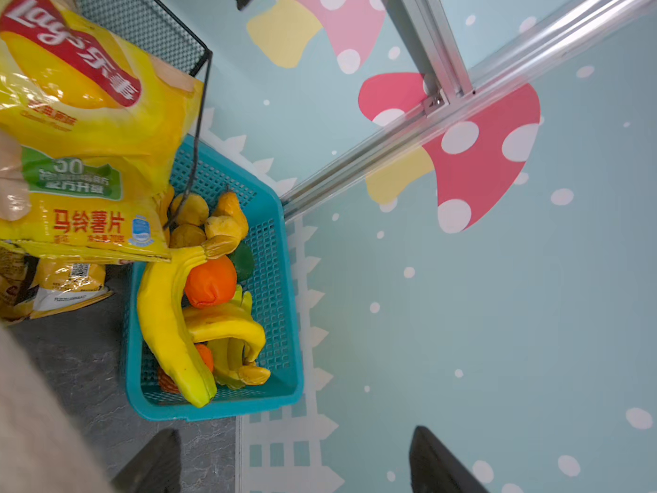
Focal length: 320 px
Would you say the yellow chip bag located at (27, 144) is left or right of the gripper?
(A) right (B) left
(B)
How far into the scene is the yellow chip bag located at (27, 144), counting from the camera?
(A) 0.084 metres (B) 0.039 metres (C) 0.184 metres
(C)
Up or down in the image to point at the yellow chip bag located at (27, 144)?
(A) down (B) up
(B)
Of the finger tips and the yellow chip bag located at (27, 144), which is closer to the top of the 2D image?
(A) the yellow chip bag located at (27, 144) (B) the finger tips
(A)
